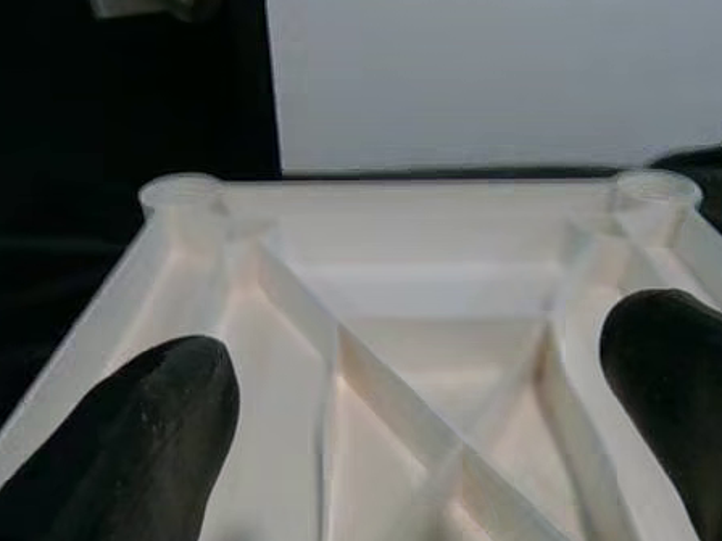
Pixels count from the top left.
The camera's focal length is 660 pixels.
please estimate depth for the surface at column 566, row 94
Give it in cm.
Answer: 62.4
What's the camera's distance to the surface at column 381, row 538 (cm)?
Answer: 21.5
Please determine how far apart the surface at column 189, row 511 and the surface at column 566, row 94 are. Give it in cm.
Answer: 61.6
If I'm looking through this camera, how far away is the surface at column 540, row 18 (cm)?
Answer: 58.9
